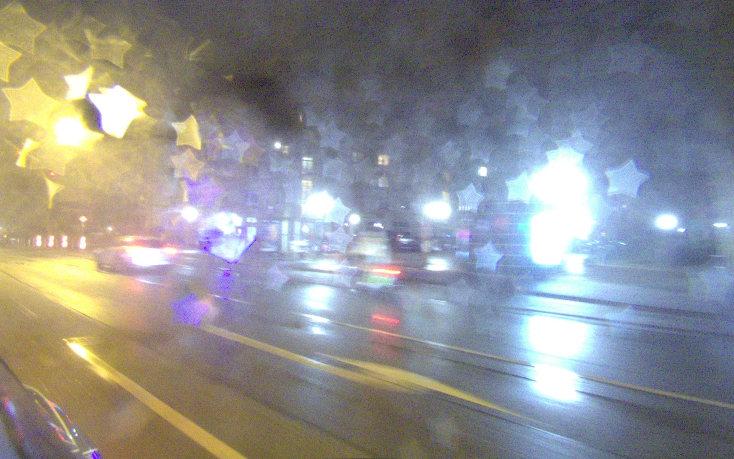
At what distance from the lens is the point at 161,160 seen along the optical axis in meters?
49.2

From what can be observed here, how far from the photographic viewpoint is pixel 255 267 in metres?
21.4

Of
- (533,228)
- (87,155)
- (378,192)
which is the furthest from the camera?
(87,155)

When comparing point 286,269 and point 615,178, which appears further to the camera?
point 615,178

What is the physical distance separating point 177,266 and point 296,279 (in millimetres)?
4786

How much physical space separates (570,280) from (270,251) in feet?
56.2

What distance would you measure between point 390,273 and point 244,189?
3816 cm

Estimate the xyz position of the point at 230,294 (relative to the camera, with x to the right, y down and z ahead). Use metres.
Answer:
(-3.74, 1.84, 10.89)

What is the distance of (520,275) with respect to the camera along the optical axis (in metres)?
13.4

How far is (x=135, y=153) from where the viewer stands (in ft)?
171

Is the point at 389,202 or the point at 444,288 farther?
the point at 389,202

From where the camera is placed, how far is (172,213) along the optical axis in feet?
162

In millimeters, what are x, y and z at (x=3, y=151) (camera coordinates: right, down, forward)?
(-48784, -10160, 51994)

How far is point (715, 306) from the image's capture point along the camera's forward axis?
327 inches

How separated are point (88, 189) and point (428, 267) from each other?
8290cm

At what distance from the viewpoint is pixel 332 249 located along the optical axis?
30.8m

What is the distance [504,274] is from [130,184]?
5766 centimetres

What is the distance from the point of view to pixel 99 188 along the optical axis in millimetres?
67908

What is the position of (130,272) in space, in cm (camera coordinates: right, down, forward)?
(-888, 164, 1468)

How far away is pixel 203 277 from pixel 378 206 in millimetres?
36704

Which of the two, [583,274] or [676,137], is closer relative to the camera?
[583,274]

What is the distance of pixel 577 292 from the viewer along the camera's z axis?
34.8ft

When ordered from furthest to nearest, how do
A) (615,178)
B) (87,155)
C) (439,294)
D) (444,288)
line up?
(87,155) > (615,178) > (444,288) > (439,294)
